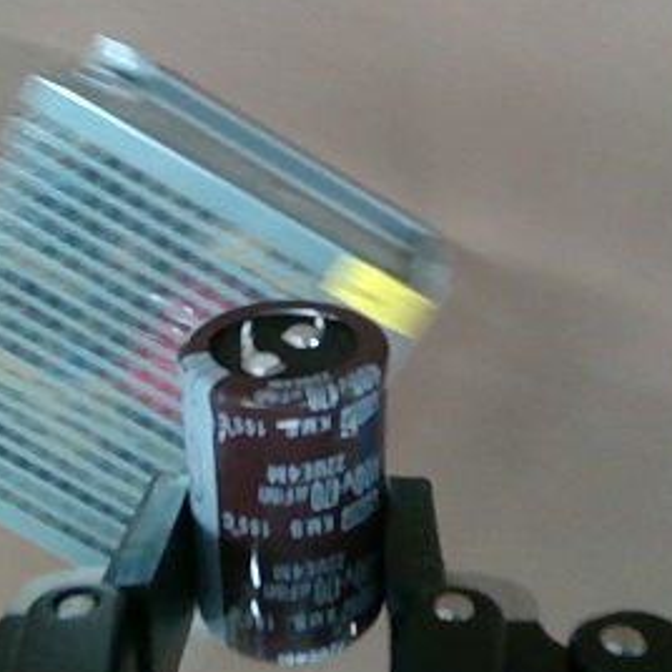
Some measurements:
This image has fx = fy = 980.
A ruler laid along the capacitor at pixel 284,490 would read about 5.4 cm.
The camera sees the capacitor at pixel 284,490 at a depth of 13.6 cm.
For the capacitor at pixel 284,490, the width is 2.9 cm.
